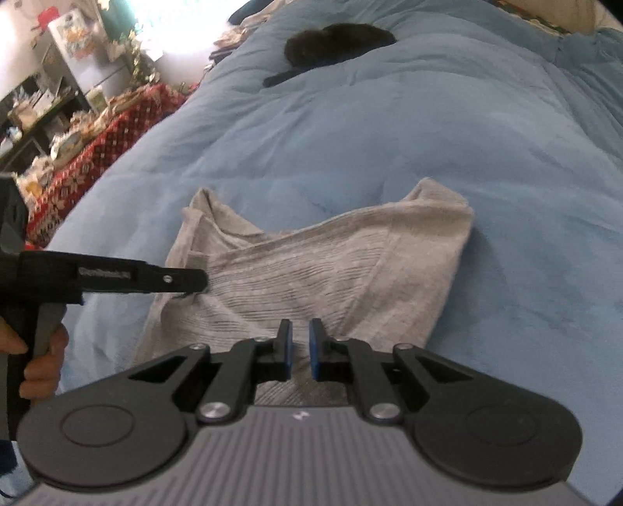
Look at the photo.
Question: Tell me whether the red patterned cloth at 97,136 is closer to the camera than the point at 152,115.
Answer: yes

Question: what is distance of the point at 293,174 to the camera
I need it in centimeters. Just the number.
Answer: 27.4

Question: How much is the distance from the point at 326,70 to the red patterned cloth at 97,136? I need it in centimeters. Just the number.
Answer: 101.4

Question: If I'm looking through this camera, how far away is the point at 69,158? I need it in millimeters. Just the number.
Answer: 834

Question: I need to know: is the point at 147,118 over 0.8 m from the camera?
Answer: yes

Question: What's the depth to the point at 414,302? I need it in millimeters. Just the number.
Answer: 139

